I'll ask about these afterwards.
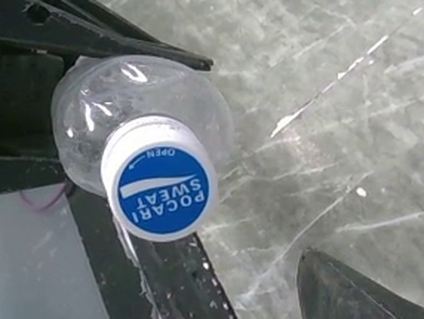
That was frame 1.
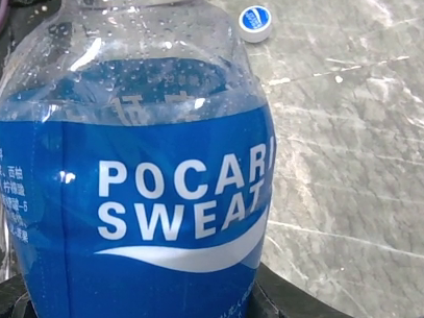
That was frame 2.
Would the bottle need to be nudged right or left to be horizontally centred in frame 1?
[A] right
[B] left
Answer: A
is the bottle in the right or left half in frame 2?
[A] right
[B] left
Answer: B
